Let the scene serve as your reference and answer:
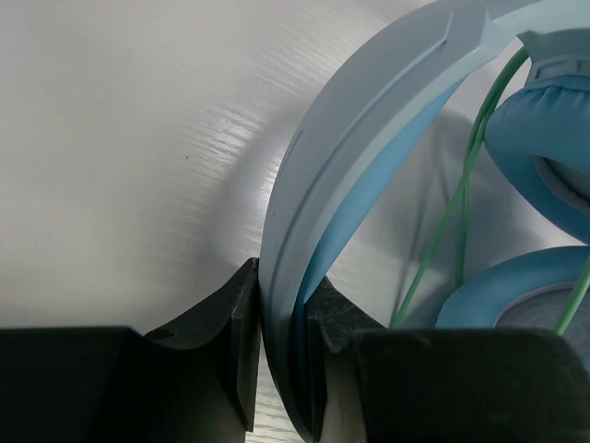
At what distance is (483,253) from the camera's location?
21.7 cm

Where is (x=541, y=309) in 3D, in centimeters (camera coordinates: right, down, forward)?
(11.7, 4.0, 17.1)

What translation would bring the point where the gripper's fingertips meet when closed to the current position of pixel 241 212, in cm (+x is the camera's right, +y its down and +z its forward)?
(-1.9, -2.2, 0.9)

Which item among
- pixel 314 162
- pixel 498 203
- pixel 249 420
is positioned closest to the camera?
pixel 249 420

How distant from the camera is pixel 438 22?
0.088 metres

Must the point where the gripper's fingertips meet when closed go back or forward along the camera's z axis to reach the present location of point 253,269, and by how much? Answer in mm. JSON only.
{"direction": "back", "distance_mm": 26}

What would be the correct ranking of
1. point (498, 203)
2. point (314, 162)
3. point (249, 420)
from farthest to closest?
point (498, 203)
point (314, 162)
point (249, 420)

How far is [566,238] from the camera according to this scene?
250mm

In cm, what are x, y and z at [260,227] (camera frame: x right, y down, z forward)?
(-1.7, 0.0, 16.2)

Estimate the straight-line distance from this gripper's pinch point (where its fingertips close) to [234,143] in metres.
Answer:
0.058

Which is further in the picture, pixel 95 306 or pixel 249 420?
pixel 95 306

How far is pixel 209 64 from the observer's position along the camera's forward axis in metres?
0.154

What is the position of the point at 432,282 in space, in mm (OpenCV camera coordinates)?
(76, 31, 201)

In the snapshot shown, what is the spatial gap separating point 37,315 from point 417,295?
173 millimetres

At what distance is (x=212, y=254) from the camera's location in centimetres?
15.3

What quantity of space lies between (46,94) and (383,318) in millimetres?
177

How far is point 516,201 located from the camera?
0.230 meters

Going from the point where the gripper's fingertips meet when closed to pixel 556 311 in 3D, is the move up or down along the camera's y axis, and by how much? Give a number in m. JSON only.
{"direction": "down", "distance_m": 0.024}

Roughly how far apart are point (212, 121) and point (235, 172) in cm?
2.4

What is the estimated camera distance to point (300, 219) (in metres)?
0.097

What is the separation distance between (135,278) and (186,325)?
0.251 ft

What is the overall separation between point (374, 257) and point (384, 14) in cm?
13.0

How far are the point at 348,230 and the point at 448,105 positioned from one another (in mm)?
147

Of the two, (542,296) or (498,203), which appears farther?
(498,203)

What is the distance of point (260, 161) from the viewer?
0.163m

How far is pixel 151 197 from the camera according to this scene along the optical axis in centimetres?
14.4
